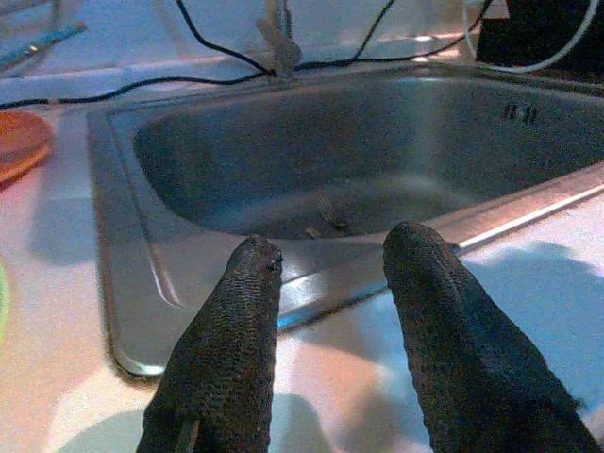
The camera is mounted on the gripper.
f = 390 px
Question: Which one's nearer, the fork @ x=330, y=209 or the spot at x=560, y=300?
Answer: the spot at x=560, y=300

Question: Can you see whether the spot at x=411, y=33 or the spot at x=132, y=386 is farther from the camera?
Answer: the spot at x=411, y=33

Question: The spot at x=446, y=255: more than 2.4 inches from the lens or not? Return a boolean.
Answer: true

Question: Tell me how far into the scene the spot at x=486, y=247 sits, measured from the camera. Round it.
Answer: about 7 inches

